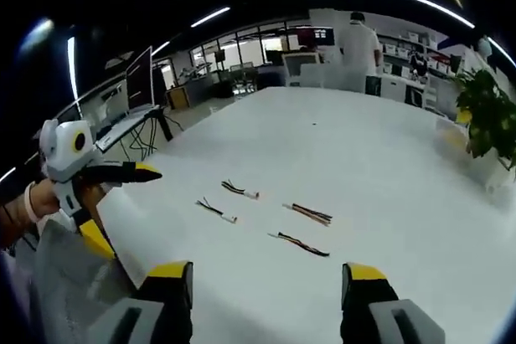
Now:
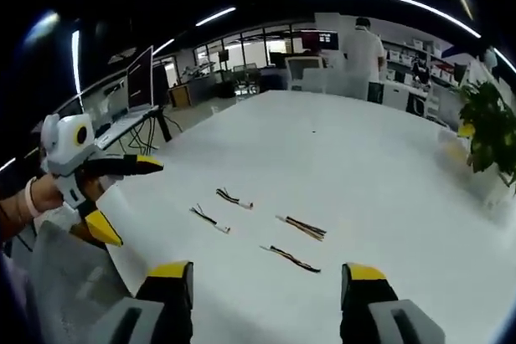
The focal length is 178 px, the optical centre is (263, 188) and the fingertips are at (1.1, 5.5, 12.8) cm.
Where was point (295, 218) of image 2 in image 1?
[301, 205]
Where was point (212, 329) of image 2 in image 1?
[213, 328]
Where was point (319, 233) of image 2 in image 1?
[326, 218]
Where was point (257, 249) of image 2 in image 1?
[265, 236]
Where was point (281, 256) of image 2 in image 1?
[288, 242]
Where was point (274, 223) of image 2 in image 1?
[281, 211]
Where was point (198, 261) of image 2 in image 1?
[198, 258]
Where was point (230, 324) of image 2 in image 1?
[231, 322]
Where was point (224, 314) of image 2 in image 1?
[225, 312]
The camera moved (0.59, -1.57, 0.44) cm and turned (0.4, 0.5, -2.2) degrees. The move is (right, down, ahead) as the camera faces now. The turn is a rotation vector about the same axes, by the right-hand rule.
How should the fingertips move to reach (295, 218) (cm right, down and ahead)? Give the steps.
Match in image 1: (301, 205)
Lens distortion: small
Without the rotation = (301, 205) rotated by (-0.4, -0.5, 2.2) degrees = (299, 208)
Shift in y = 208 - 218 = -10 px
Pixels from centre = 208 - 188 = 20 px
Depth = (focal length * move down - pixels from centre * move ahead) / shift = (178 * (-1.57) - 20 * 0.44) / (-10) = (-279.46 - 8.8) / (-10) = -288.26 / (-10) = 28.8 cm
Right of the camera ~ 5.4 cm
Down from the camera ~ 5.0 cm
Offset = (right, down, depth) - fingertips = (5.4, 5.0, 28.8) - (1.1, 5.5, 12.8) = (4.3, -0.5, 16.0) cm
Would the fingertips close on that exact spot? no
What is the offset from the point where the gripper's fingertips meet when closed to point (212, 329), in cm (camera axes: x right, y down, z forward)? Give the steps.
Match in image 1: (213, 328)
Lens distortion: too large to triangulate
Depth ~ 16.0 cm
Right of the camera ~ -6.2 cm
Down from the camera ~ 17.3 cm
Offset = (right, down, depth) - fingertips = (-6.2, 17.3, 16.0) - (1.1, 5.5, 12.8) = (-7.3, 11.8, 3.2) cm
Would the fingertips close on that exact spot? no
